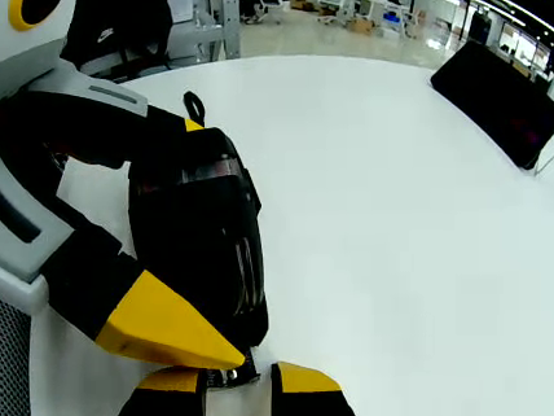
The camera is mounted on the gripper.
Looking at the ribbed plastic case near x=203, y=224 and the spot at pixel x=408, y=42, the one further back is the spot at pixel x=408, y=42.
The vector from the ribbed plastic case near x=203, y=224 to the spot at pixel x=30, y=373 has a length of 16.0 cm.
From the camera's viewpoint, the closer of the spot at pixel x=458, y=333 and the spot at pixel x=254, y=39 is the spot at pixel x=458, y=333.
